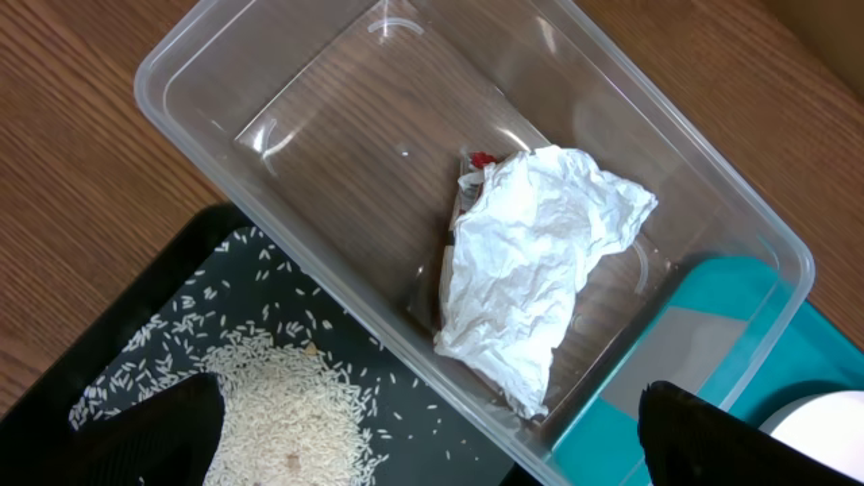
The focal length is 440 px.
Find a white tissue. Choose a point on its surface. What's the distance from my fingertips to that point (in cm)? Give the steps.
Where the fingertips would meet: at (428, 399), depth: about 9.5 cm
White tissue: at (559, 213), depth: about 27.7 cm
Forward = object depth - fingertip depth = 27.7 - 9.5 = 18.2 cm
Right of the fingertips: about 8.1 cm
Down from the fingertips: about -5.3 cm
Distance = sqrt(forward^2 + right^2 + down^2) = sqrt(18.2^2 + 8.1^2 + (-5.3)^2) = 20.6 cm
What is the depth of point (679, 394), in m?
0.08
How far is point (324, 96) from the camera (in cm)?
29.9
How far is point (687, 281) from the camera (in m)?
0.31
